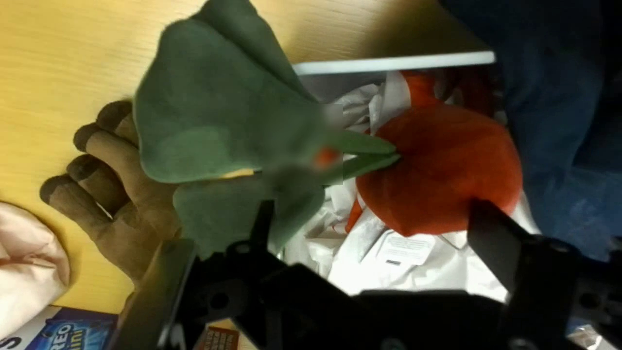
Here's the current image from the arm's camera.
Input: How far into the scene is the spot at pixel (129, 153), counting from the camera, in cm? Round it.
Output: about 30cm
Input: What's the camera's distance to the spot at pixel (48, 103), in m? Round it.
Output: about 0.33m
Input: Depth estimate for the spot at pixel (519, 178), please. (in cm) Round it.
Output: about 17cm
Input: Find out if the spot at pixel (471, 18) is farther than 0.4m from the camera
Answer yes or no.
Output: no
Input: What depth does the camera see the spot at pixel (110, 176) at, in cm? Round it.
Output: about 33cm
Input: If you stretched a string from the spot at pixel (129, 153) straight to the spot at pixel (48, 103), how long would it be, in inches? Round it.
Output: about 4in
